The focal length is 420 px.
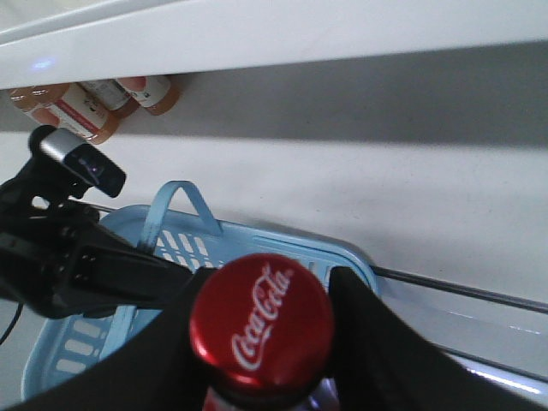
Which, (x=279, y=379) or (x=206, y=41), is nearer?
(x=279, y=379)

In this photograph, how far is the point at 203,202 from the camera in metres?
0.348

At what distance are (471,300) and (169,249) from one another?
0.300 meters

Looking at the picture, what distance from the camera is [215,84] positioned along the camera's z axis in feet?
2.326

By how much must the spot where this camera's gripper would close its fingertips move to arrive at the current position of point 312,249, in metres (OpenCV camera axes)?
(0.035, 0.023, 0.270)

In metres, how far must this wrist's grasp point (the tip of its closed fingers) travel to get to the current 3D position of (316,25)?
0.093

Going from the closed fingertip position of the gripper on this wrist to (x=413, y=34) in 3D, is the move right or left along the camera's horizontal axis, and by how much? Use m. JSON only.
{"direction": "right", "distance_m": 0.043}

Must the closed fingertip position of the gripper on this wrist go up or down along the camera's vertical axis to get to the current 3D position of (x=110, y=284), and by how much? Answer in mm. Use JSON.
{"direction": "down", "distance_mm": 27}

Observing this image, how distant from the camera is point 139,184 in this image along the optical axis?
0.645 meters

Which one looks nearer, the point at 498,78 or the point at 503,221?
the point at 503,221

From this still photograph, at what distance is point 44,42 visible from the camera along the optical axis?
10.26 inches

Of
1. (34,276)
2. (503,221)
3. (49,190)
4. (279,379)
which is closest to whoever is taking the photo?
(279,379)

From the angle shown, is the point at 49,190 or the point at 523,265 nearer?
the point at 49,190

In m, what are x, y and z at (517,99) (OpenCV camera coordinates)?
(0.243, -0.093, 0.427)

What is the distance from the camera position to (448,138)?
43.8 centimetres

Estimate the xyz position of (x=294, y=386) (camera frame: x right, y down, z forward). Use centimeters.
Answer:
(0.4, 3.5, 7.8)

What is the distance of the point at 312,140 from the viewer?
1.743ft

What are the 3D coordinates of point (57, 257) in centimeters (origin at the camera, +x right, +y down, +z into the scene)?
(-13.6, 4.1, 26.8)

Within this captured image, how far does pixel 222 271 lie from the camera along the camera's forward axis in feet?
0.292

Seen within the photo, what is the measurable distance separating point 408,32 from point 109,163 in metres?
0.255

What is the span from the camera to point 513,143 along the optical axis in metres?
0.402

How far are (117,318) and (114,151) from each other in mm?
520

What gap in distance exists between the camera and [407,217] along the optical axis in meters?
0.409

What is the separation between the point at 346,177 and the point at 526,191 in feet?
0.565

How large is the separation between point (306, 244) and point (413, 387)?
0.328 m

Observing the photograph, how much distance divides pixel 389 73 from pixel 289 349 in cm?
50.8

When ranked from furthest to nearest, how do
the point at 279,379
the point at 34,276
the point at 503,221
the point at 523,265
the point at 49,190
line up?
the point at 503,221, the point at 523,265, the point at 49,190, the point at 34,276, the point at 279,379
